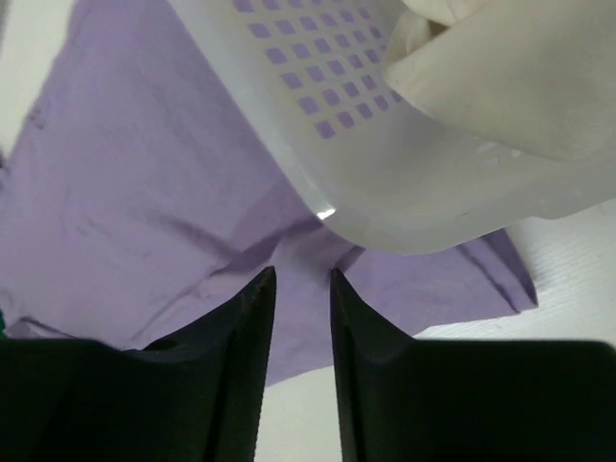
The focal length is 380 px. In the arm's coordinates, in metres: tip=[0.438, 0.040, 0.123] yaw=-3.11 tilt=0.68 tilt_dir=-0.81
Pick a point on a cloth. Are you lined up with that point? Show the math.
Cloth: at (146, 202)
Where the gripper would land if lowered straight down: (386, 205)
Gap right in the image ~ -0.214 m
Gap up in the image ~ -0.029 m
Image right, in the arm's axes = (cos(yaw), sin(yaw)) = (cos(-3.11), sin(-3.11)) = (-1.000, -0.032)
Image up, in the arm's axes = (-sin(yaw), cos(yaw)) = (0.032, -1.000)
Move = gap right * image right + gap up * image up = -0.214 * (-1.000, -0.032) + (-0.029) * (0.032, -1.000) = (0.213, 0.036) m
Goal = tip + move = (0.438, 0.040) + (0.213, 0.036) = (0.651, 0.076) m
Length of the move = sqrt(0.213**2 + 0.036**2) = 0.216 m
Lined up (within 0.02 m)? 0.216 >= 0.02, so no
